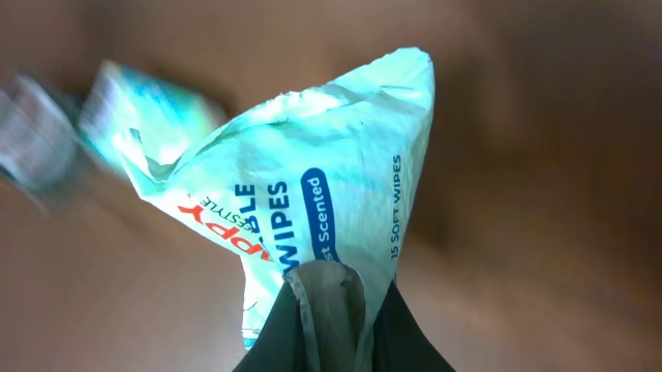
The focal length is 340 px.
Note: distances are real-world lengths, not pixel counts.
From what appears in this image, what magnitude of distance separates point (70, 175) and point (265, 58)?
151 millimetres

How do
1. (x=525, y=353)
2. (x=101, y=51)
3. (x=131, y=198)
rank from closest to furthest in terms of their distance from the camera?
(x=525, y=353)
(x=131, y=198)
(x=101, y=51)

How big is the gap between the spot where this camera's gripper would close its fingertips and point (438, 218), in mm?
107

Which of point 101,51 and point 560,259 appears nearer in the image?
point 560,259

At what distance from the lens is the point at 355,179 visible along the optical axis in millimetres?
88

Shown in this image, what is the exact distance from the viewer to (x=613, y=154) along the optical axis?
170mm

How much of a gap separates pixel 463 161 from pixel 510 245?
50 millimetres

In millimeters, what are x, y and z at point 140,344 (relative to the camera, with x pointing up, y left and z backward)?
(-99, 116, -205)

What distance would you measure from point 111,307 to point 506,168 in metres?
0.252

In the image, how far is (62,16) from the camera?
26.0cm

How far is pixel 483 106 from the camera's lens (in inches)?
7.34

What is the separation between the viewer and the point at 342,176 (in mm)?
88

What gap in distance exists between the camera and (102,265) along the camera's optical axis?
21.9cm

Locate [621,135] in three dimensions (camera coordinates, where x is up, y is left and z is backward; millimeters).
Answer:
(25, -151, -171)

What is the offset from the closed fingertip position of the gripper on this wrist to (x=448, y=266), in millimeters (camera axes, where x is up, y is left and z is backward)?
(-8, -64, -83)

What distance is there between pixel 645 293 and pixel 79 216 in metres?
0.331

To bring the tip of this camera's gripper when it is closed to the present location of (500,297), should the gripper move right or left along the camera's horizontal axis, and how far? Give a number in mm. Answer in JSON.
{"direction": "right", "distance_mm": 88}

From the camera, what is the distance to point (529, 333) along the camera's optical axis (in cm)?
16.5

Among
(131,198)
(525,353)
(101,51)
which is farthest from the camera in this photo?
(101,51)

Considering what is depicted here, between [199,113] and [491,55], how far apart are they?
6.87 inches

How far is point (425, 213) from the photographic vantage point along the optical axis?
0.184 meters

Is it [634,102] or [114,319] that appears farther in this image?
[114,319]

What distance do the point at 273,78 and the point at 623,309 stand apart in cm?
22.5

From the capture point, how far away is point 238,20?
22.8 cm

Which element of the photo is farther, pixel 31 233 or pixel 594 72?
pixel 31 233

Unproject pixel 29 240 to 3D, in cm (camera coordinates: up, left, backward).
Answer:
(-3.9, 21.0, -23.4)

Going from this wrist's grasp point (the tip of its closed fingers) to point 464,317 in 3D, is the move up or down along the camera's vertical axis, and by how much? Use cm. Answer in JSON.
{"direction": "down", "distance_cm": 3.4}
